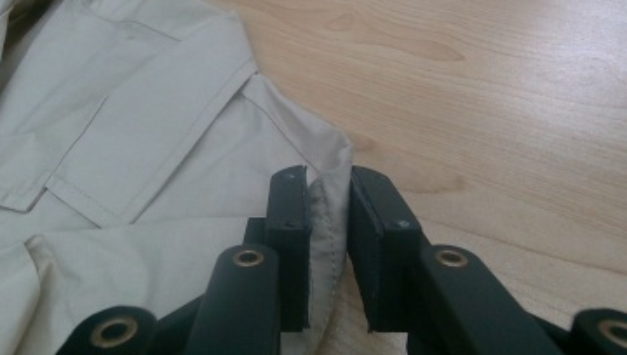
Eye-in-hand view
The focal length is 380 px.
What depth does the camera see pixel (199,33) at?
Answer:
16.4 cm
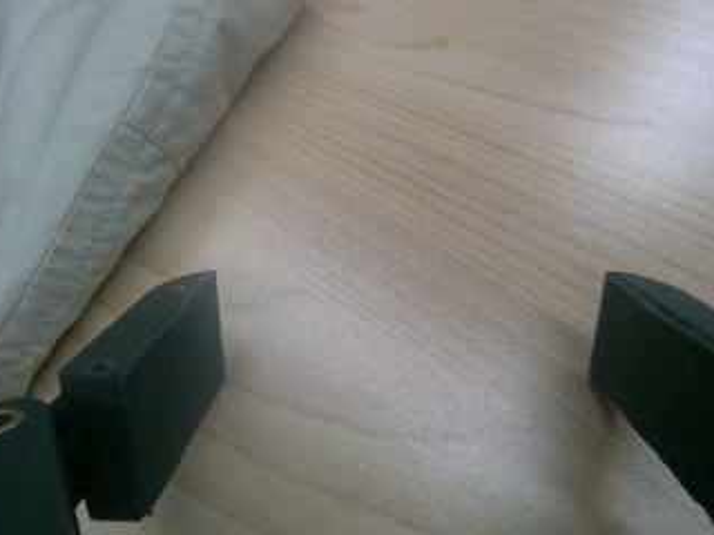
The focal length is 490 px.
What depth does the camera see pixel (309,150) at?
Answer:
13.2 cm
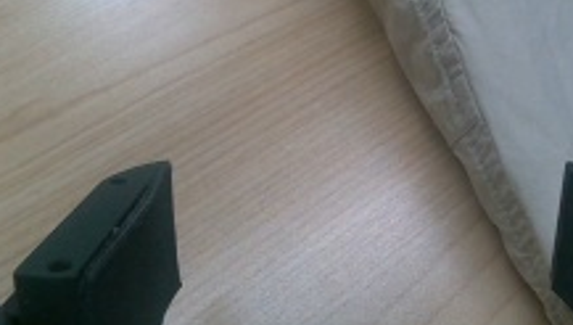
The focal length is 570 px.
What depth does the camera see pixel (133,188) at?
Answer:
8.9 cm
